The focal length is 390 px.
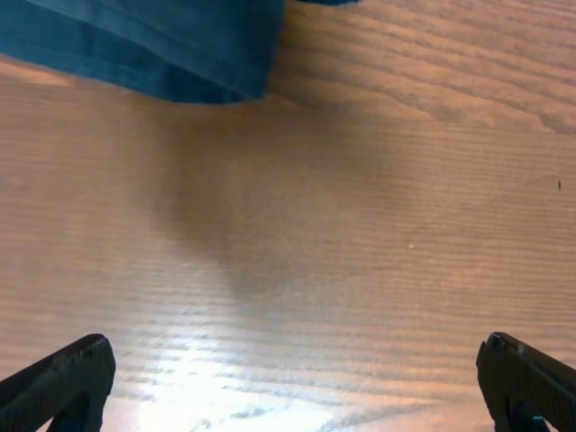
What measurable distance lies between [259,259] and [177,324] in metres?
0.06

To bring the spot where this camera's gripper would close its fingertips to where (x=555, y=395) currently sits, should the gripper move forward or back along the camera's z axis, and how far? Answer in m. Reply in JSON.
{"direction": "back", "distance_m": 0.027}

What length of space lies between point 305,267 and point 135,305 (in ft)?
0.33

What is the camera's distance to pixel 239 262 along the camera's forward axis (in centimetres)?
23.4

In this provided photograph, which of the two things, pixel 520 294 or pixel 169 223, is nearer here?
pixel 169 223

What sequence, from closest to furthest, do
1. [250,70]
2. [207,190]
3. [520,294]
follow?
[250,70] < [207,190] < [520,294]

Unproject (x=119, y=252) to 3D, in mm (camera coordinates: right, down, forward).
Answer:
(-97, 21, 226)

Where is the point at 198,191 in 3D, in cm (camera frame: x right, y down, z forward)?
(-5.3, -1.5, 23.3)

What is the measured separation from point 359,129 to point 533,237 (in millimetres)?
140

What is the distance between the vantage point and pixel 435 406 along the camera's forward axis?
0.799ft

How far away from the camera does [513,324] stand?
253 millimetres

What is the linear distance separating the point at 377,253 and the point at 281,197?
0.07m

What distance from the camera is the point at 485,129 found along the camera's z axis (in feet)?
0.85

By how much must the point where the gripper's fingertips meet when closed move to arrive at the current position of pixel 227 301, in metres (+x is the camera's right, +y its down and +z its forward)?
(-0.038, 0.017, 0.137)

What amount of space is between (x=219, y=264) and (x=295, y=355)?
7.2 cm

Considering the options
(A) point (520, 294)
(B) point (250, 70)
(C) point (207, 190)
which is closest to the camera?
(B) point (250, 70)

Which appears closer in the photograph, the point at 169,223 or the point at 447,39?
the point at 169,223

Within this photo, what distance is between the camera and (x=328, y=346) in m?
0.24

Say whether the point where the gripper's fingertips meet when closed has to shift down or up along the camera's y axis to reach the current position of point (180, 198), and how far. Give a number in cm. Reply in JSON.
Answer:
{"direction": "up", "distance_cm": 4.4}

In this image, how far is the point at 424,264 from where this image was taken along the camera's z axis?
0.813 feet

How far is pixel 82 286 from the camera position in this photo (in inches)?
8.78

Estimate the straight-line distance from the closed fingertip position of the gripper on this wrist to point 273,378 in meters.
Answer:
0.15

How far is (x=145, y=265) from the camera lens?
0.23 m

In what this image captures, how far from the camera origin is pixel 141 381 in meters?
0.22

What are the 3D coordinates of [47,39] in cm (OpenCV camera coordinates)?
(-13.3, -9.8, 21.7)

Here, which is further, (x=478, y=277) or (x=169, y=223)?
(x=478, y=277)

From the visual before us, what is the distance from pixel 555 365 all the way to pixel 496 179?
8.17 inches
